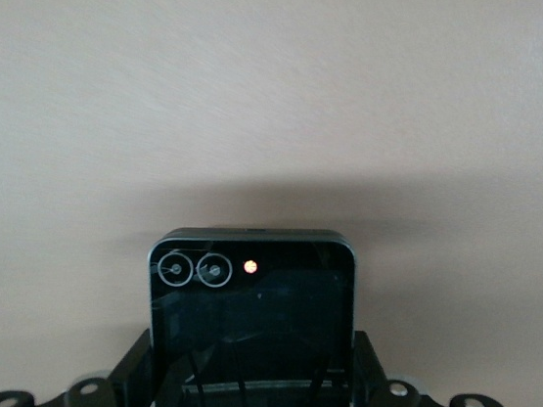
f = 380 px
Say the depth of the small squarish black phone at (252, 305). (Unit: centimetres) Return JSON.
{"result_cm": 13.1}
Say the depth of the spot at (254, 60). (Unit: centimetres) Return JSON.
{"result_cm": 16.0}
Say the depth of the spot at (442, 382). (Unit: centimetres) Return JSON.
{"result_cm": 18.1}
